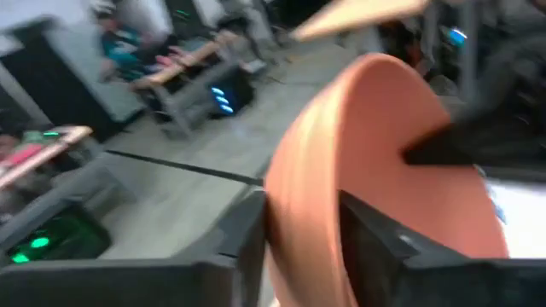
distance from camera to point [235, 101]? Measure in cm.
Maybe 288.4 centimetres.
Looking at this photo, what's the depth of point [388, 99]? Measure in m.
It's 0.141 metres away.
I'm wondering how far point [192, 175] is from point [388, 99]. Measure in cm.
215.1 centimetres
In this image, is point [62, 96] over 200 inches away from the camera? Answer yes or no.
No.
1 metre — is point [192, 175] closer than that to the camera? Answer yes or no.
No.
